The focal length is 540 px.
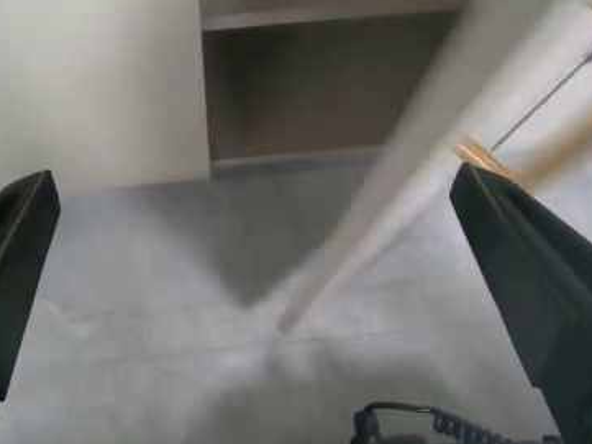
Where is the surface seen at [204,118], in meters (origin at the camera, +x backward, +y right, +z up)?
(-0.578, -0.103, 0.114)

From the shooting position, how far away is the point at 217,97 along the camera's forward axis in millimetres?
720

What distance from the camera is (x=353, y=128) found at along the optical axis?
2.419ft

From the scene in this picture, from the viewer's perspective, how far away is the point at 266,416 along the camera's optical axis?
0.745 meters

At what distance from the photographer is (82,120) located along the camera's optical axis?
530 mm

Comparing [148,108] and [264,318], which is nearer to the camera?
[148,108]

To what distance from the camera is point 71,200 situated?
769mm

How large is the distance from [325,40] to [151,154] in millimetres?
308

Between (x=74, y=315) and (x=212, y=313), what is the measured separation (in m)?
0.197

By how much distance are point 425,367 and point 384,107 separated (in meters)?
0.372

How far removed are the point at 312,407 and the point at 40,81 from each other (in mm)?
551

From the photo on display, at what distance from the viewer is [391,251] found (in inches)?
33.39

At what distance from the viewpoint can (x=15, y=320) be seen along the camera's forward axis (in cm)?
9.6

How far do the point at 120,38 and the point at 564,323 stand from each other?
42.0 cm

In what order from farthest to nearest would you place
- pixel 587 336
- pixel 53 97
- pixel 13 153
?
pixel 13 153 → pixel 53 97 → pixel 587 336

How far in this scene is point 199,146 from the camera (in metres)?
0.638

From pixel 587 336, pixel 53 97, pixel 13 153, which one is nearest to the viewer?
pixel 587 336

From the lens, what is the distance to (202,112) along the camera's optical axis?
0.567 meters

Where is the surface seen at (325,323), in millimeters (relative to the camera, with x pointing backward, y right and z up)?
(-792, 38, -146)

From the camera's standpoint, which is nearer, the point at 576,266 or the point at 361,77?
the point at 576,266

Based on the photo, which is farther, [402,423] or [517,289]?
[402,423]

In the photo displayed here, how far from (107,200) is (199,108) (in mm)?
299

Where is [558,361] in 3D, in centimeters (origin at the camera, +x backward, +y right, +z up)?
(-9.7, 4.3, -2.3)
